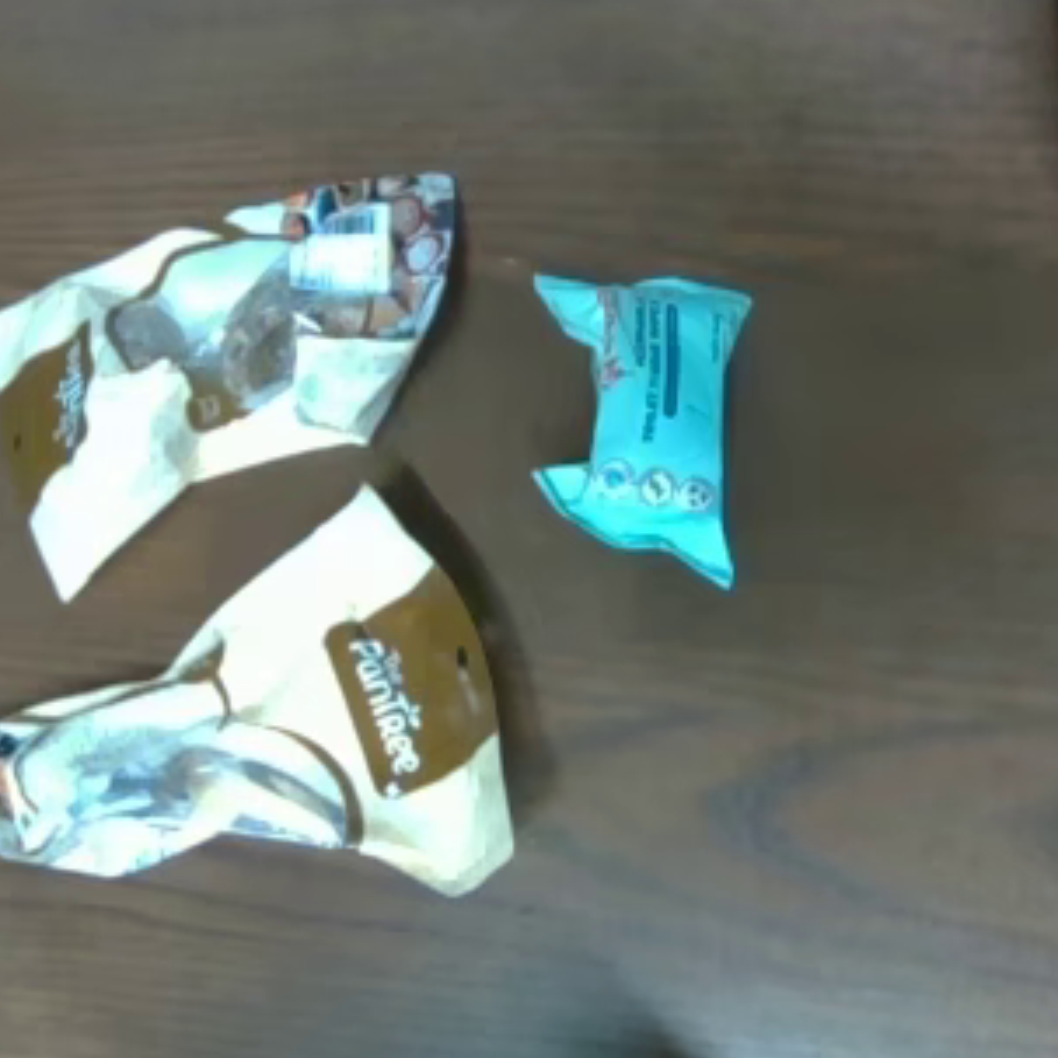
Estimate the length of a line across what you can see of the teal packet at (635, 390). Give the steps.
Real size ≈ 10.2 cm
Edge pixels: (626, 550), (642, 285)
Size in pixels = sqrt((642 - 626)^2 + (550 - 285)^2) = 265 px
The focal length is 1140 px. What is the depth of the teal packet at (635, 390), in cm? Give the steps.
Distance = focal length * real size / size in pixels = 1140 * 10.2 / 265 = 43.9 cm
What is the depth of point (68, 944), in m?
0.450
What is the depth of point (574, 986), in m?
0.410
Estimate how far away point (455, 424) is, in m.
0.472
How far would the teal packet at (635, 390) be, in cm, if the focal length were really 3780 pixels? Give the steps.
Distance = focal length * real size / size in pixels = 3780 * 10.2 / 265 = 145.5 cm
